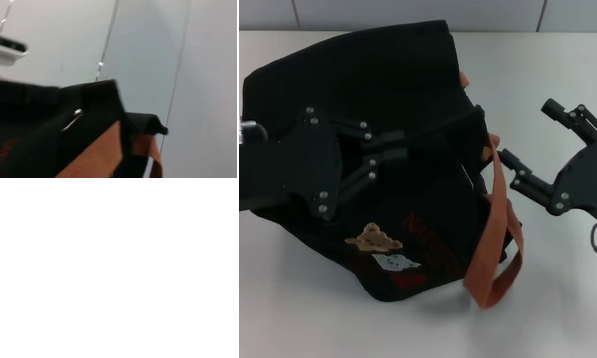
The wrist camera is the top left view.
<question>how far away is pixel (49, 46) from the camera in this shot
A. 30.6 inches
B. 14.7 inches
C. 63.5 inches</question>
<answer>A</answer>
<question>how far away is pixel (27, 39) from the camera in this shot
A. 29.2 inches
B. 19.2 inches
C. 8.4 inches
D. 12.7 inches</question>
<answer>A</answer>
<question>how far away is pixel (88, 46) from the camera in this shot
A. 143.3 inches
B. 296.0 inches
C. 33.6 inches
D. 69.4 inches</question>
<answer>C</answer>
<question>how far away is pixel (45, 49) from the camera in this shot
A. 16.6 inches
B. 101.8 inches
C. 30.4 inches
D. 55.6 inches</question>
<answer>C</answer>
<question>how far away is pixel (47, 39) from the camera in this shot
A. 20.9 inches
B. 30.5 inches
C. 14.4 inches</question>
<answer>B</answer>
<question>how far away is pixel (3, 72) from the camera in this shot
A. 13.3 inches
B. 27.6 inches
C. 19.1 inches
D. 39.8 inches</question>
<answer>B</answer>
